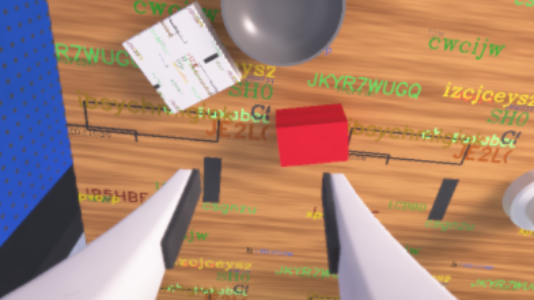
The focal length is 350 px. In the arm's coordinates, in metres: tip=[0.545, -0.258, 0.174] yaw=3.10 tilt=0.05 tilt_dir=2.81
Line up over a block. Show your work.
Block: at (311, 135)
Going straight down, the gripper lands at: (270, 21)
Error right in the picture ≈ 0.042 m
Error up in the picture ≈ -0.106 m
Picture right, in the arm's axes = (cos(yaw), sin(yaw)) = (cos(3.10), sin(3.10)) = (-0.999, 0.042)
Picture up, in the arm's axes = (-sin(yaw), cos(yaw)) = (-0.042, -0.999)
Move = error right · picture right + error up · picture up = 0.042 · (-0.999, 0.042) + (-0.106) · (-0.042, -0.999) = (-0.038, 0.108) m
Target = tip + move = (0.545, -0.258) + (-0.038, 0.108) = (0.507, -0.150) m
Length of the move = √((-0.038)² + 0.108²) = 0.114 m
Already lined up (within 0.02 m)? 0.114 ≥ 0.02, so no
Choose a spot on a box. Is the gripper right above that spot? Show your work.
Box: at (184, 57)
Going straight down, the gripper lands at: (270, 21)
Error right in the picture ≈ -0.083 m
Error up in the picture ≈ -0.031 m
Picture right, in the arm's axes = (cos(yaw), sin(yaw)) = (cos(3.10), sin(3.10)) = (-0.999, 0.042)
Picture up, in the arm's axes = (-sin(yaw), cos(yaw)) = (-0.042, -0.999)
Move = error right · picture right + error up · picture up = -0.083 · (-0.999, 0.042) + (-0.031) · (-0.042, -0.999) = (0.084, 0.027) m
Target = tip + move = (0.545, -0.258) + (0.084, 0.027) = (0.629, -0.231) m
Length of the move = √(0.084² + 0.027²) = 0.088 m
Lined up (within 0.02 m)? 0.088 ≥ 0.02, so no
